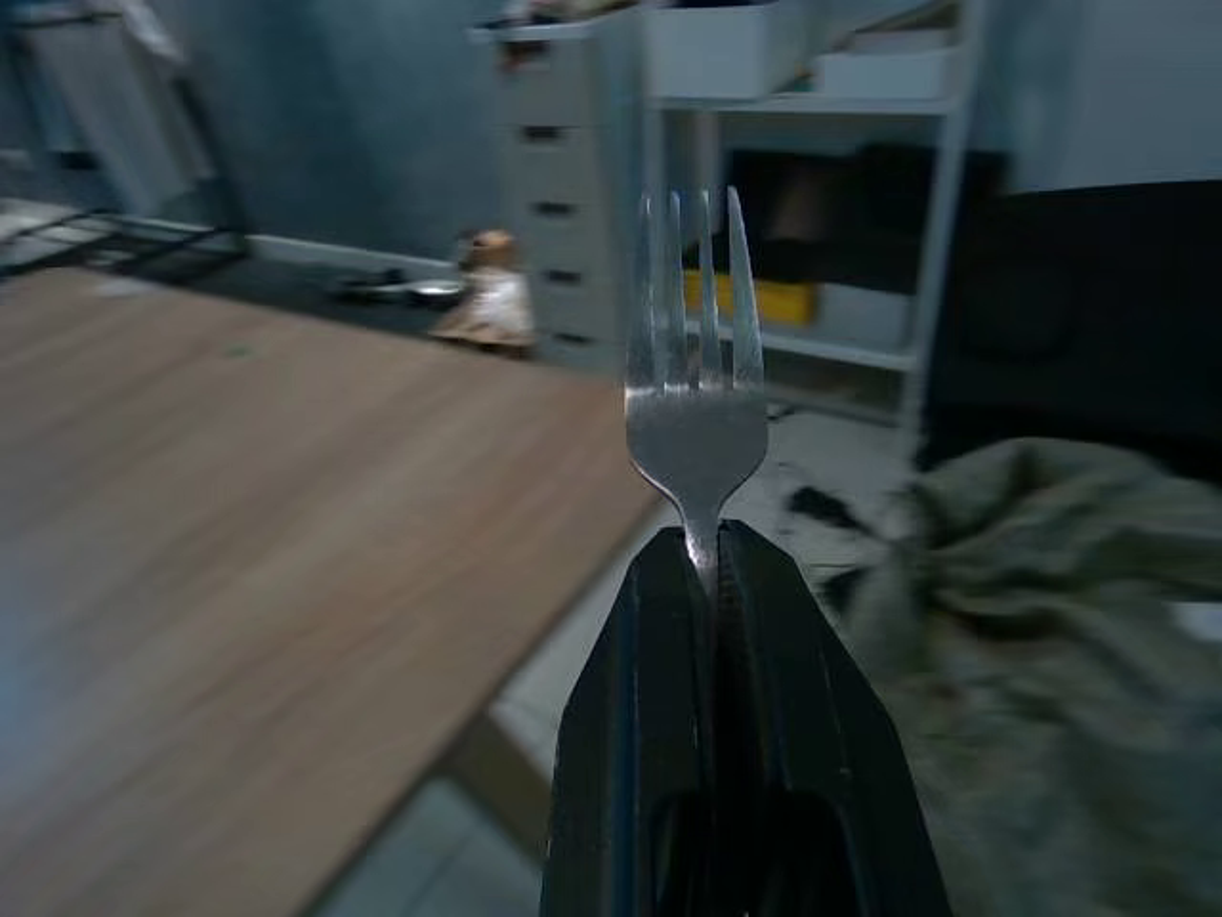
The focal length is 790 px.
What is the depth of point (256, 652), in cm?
28.6
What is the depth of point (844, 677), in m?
0.076
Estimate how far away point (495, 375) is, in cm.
43.1
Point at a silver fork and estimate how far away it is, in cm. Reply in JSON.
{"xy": [697, 425], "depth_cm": 12.4}
